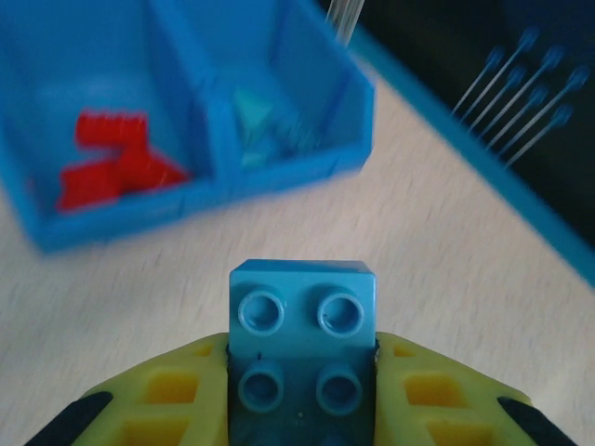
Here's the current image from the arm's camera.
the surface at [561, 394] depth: 34.1cm
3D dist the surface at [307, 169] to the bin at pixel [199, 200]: 10.6cm
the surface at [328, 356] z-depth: 7.9cm
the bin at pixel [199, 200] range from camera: 30.7cm
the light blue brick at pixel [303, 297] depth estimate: 7.9cm
